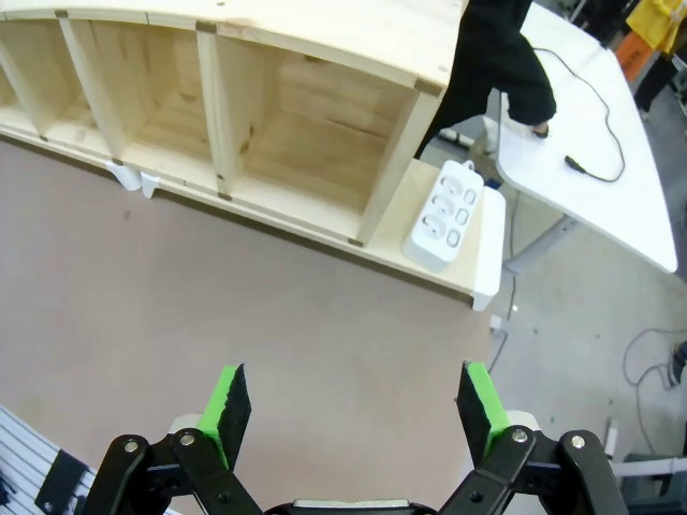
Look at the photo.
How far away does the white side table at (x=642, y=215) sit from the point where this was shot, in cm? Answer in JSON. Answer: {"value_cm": 80.4}
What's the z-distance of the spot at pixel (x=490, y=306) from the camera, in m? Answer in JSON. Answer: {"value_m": 0.587}
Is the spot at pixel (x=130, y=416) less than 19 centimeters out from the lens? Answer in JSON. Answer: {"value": false}
